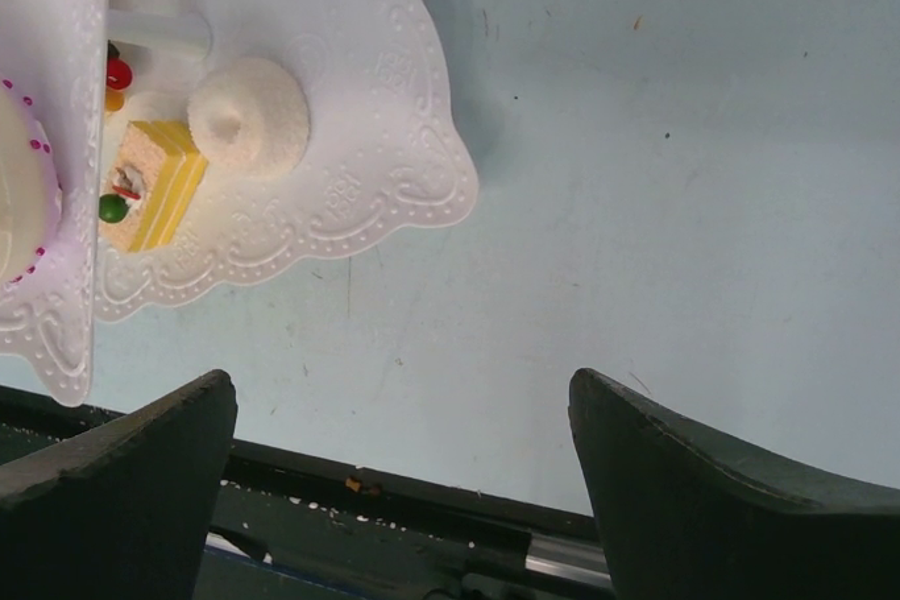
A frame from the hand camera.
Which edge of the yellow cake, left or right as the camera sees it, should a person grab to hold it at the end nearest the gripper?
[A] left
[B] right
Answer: [B]
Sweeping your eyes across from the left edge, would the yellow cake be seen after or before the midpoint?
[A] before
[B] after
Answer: [A]
